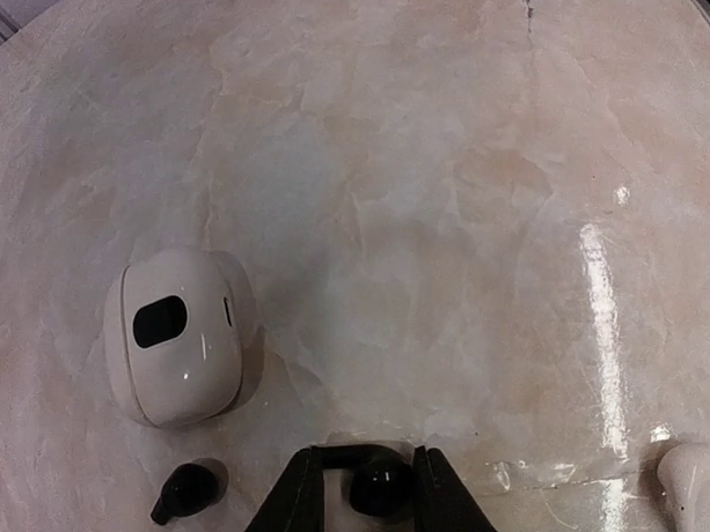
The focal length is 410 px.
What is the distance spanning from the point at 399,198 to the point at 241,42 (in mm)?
122

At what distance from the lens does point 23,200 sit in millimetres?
185

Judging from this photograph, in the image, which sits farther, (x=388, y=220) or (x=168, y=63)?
(x=168, y=63)

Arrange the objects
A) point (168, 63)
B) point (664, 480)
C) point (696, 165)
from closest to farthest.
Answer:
point (664, 480) → point (696, 165) → point (168, 63)

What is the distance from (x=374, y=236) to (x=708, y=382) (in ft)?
0.362

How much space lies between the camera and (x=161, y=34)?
20.0 cm

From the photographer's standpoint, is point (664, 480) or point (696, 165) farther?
point (696, 165)

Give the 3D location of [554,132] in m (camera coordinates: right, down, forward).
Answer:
(0.065, -0.044, 0.119)

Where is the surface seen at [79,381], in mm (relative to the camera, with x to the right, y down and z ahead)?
(-109, 46, 133)

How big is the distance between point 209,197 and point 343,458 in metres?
0.101

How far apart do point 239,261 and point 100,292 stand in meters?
0.067

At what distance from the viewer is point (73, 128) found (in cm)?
19.2

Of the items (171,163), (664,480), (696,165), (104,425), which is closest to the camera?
(664,480)

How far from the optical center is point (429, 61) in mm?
140

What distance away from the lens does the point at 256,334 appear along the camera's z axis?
0.395 feet

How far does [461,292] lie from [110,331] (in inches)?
4.09

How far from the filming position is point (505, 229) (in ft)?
0.369

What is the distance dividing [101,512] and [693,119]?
0.262 metres

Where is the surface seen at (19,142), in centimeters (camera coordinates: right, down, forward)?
(-24.0, -8.7, 21.4)

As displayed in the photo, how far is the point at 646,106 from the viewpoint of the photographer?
0.371ft

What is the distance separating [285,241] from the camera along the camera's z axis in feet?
0.422

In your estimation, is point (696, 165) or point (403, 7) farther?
point (403, 7)

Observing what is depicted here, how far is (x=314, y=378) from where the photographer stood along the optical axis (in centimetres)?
11.2
